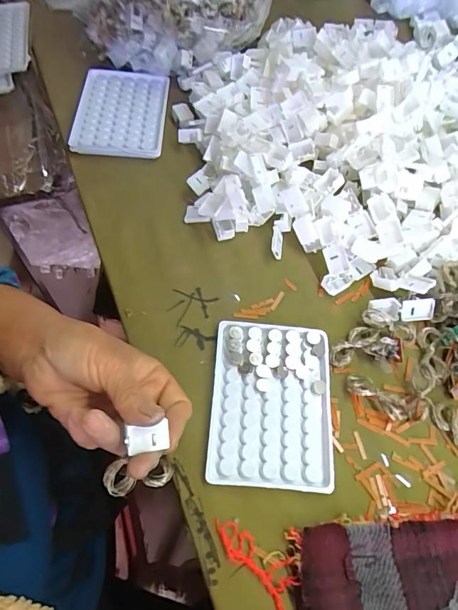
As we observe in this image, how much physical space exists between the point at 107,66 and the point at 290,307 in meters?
0.370

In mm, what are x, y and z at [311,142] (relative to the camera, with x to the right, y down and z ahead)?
(84, -165, 423)

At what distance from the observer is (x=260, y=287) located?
38.1cm

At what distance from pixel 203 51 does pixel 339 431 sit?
1.375ft

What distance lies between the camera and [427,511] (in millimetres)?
304

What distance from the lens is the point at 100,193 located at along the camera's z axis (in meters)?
0.415

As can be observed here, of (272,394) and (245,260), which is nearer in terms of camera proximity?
(272,394)

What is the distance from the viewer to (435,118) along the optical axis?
453 mm

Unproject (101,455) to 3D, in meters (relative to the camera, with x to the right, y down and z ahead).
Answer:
(-0.127, 0.150, 0.415)

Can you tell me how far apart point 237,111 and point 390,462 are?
35.9cm

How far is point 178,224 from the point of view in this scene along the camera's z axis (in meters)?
0.407

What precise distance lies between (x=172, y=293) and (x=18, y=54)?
0.383m

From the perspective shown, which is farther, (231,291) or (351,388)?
(231,291)

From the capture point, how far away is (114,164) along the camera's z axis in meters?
0.434

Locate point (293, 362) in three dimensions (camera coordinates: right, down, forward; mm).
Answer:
(53, 48, 343)

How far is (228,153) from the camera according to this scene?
1.345ft

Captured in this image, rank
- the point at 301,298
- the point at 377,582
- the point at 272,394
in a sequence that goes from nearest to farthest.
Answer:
1. the point at 377,582
2. the point at 272,394
3. the point at 301,298

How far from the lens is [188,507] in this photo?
0.296 m

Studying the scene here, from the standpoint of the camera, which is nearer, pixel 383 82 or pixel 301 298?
pixel 301 298

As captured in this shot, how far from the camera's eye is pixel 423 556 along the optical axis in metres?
0.279

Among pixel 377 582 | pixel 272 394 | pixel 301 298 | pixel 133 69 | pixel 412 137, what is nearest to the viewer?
pixel 377 582

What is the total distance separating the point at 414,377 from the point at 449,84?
1.127ft

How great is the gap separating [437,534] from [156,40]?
20.68 inches
